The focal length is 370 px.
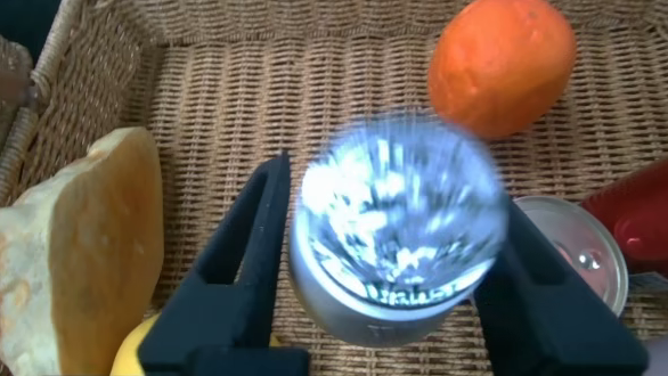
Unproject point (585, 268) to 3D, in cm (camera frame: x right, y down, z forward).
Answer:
(11.4, 3.6, 16.4)

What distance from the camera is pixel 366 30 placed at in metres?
0.268

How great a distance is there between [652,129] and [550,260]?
21.2 centimetres

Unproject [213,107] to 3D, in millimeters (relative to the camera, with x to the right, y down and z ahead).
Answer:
(-85, -57, 263)

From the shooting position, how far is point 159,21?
268 mm

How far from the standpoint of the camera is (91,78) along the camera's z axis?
240 mm

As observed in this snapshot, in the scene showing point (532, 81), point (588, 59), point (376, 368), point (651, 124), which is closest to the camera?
point (532, 81)

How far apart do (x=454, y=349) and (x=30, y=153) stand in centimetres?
24.4

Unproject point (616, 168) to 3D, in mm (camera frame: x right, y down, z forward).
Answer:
(171, -12, 218)

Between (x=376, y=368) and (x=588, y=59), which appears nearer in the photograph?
(x=376, y=368)

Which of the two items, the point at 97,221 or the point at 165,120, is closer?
the point at 97,221

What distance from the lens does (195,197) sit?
0.240 meters

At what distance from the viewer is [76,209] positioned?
6.60 inches

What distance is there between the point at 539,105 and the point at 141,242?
0.718 ft

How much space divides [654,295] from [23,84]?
0.354m

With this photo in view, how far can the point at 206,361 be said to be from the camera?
6.0 cm

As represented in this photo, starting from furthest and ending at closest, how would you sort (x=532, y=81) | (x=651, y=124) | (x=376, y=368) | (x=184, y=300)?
1. (x=651, y=124)
2. (x=376, y=368)
3. (x=532, y=81)
4. (x=184, y=300)

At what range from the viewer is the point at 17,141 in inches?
7.53

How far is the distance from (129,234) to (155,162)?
5.6 centimetres

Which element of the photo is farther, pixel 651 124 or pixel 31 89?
pixel 651 124

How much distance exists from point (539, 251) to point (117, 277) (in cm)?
17.9

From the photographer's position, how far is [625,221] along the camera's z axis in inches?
6.37

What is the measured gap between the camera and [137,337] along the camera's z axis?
0.491 feet
